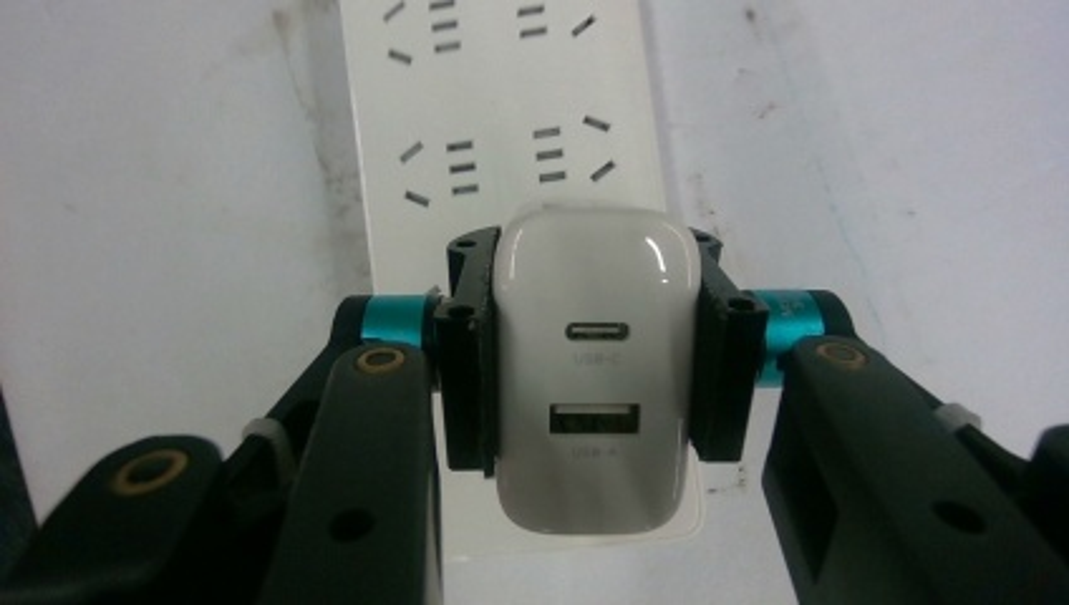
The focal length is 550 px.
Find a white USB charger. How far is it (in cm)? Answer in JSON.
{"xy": [593, 366], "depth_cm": 9.4}
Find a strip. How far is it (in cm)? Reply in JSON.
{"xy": [502, 114], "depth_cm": 15.4}
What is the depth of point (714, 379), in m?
0.087
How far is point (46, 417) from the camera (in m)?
0.198
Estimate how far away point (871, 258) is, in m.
0.173
